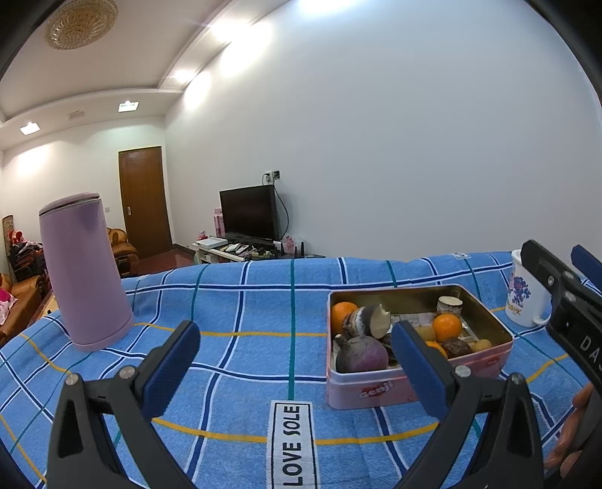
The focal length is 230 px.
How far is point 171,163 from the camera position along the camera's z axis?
3.454 m

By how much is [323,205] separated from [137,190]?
3.713 m

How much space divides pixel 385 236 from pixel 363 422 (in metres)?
1.303

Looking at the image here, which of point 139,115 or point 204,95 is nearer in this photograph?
point 204,95

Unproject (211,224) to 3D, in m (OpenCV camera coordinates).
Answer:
(-1.060, -0.416, 2.786)

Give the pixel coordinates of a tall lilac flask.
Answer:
(85, 271)

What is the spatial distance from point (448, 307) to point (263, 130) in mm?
1982

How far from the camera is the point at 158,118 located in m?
3.349

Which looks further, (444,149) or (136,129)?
(136,129)

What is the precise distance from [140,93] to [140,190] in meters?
1.818

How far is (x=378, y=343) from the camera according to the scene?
190 millimetres

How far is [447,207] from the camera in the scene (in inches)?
39.93

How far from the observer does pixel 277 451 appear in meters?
0.130

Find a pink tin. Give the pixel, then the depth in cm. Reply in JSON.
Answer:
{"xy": [371, 391], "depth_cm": 16.1}

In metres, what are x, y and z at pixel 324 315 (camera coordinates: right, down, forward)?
(0.042, 0.082, 0.315)

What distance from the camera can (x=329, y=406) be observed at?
0.176 metres

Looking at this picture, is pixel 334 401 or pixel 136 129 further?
pixel 136 129

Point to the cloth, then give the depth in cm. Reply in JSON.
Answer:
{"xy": [241, 309], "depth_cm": 32.7}

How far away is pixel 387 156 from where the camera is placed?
1.172 metres

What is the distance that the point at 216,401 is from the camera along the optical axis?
0.181 meters
